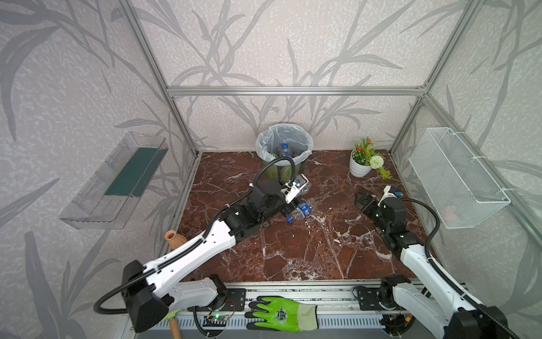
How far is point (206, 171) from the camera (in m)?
1.145
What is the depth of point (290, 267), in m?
0.824
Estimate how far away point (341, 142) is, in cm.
123.6
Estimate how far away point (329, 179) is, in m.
1.102
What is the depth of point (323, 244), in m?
0.887
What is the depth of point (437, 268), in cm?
50.1
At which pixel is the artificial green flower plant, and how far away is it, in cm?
(365, 152), 100.9 cm
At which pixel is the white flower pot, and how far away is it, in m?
(358, 170), 1.053 m
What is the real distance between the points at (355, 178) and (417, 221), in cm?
34.1
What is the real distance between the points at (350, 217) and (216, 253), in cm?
66.5
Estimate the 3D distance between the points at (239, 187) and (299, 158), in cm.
40.2
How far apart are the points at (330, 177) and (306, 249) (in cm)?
41.1
